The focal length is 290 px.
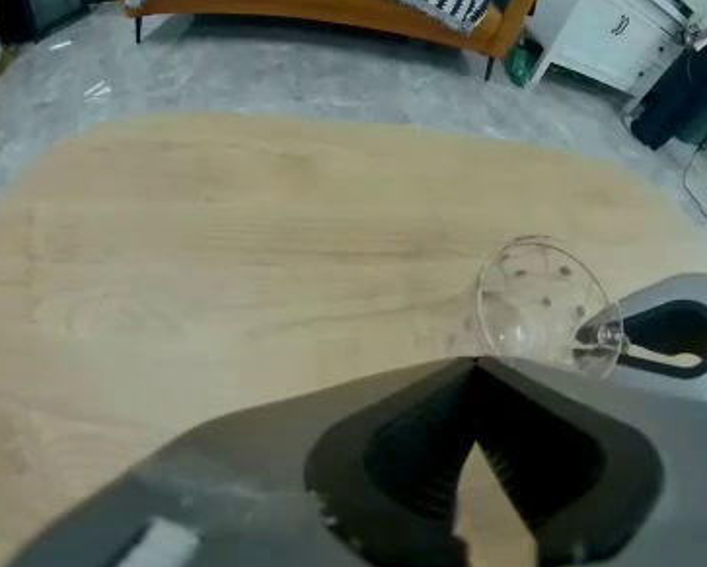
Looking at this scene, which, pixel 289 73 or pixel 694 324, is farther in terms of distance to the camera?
pixel 289 73

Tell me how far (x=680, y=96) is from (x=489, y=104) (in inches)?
49.22

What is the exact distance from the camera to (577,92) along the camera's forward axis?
1186mm

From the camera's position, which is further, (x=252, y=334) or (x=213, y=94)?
(x=213, y=94)

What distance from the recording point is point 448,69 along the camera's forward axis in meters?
1.086

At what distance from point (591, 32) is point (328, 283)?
5.822 feet

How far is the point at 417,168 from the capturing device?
0.904 feet

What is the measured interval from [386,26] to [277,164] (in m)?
1.067

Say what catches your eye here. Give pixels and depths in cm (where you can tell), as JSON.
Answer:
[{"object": "orange sofa", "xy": [297, 2], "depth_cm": 81.7}, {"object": "glass", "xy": [540, 302]}]

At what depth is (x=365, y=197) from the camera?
0.850 feet

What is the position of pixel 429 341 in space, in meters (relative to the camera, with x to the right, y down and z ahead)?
(0.054, 0.045, 0.219)

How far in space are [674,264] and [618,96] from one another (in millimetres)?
2240

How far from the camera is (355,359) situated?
0.214 meters

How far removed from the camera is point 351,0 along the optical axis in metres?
0.787

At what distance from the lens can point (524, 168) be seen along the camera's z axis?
289 millimetres

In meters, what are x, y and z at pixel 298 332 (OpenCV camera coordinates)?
(-0.038, 0.034, 0.219)

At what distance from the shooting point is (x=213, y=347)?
213 millimetres

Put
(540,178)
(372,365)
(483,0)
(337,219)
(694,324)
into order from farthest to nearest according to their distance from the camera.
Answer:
1. (483,0)
2. (540,178)
3. (337,219)
4. (372,365)
5. (694,324)
